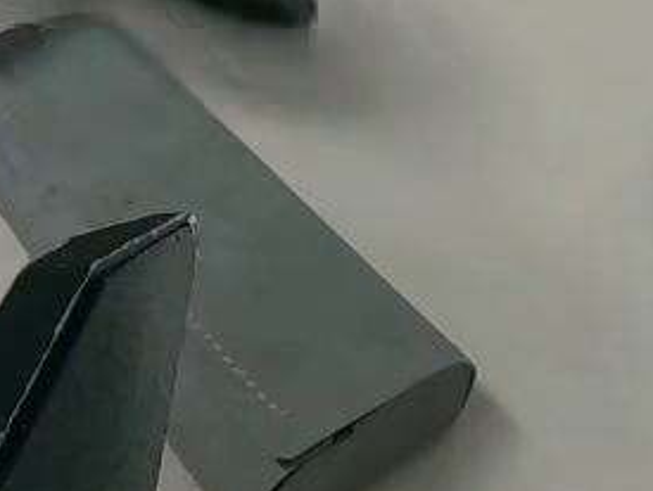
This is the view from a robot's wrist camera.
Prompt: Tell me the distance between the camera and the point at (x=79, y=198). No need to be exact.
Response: The point at (x=79, y=198) sits about 21cm away.

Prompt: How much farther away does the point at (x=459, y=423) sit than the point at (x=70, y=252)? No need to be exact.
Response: Roughly 13cm farther from the camera.

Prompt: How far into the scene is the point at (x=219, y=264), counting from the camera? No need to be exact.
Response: About 20cm.

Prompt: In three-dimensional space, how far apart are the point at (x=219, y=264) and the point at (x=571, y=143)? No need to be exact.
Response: Estimated: 14cm.

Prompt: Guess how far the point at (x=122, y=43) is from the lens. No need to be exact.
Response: I'd say 25cm.

